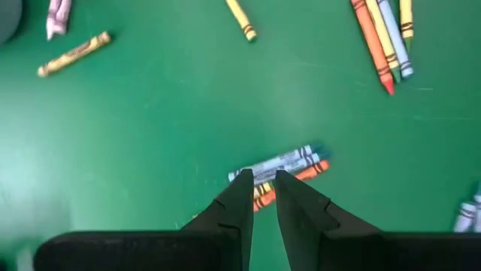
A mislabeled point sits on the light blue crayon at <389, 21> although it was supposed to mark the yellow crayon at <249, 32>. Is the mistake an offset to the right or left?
Right
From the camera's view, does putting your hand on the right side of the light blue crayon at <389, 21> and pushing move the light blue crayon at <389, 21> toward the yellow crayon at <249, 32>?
Yes
